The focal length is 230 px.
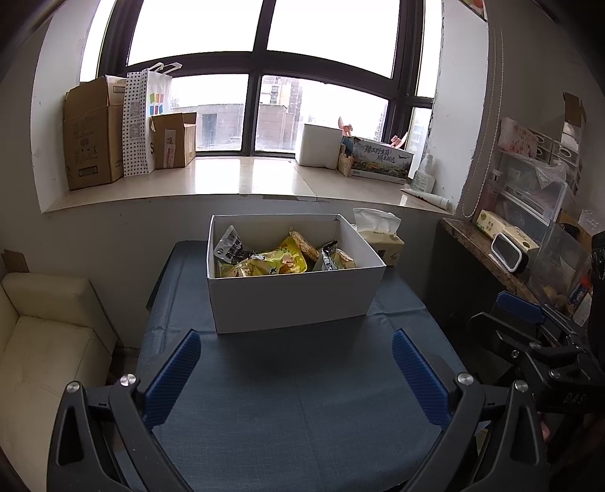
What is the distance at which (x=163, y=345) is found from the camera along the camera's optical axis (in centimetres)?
31.8

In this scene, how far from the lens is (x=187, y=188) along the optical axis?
21.73 inches

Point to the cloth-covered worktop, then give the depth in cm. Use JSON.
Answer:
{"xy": [287, 397], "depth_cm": 29.0}

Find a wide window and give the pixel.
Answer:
(261, 76)

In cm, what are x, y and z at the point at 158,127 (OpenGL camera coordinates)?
(-50.3, 48.4, -62.0)

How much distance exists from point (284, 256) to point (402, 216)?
45.1 centimetres

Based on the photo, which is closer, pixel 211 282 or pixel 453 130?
pixel 211 282

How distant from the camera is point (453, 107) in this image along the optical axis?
1.989 feet

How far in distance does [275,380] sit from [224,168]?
70.0 cm

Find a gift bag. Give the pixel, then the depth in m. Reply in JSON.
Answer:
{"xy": [145, 121], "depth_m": 0.552}

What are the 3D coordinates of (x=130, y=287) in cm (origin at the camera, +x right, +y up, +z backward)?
(-55.3, -8.1, -61.8)

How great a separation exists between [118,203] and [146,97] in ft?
1.298

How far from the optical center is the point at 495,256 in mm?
518

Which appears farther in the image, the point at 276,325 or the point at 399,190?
the point at 399,190

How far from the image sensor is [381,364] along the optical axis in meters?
0.349

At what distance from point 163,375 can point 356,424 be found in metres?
0.295

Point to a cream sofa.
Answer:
[41,340]

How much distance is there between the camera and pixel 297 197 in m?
0.583

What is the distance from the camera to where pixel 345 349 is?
1.219 ft

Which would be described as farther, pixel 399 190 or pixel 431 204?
pixel 399 190

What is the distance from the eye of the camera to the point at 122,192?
514 mm
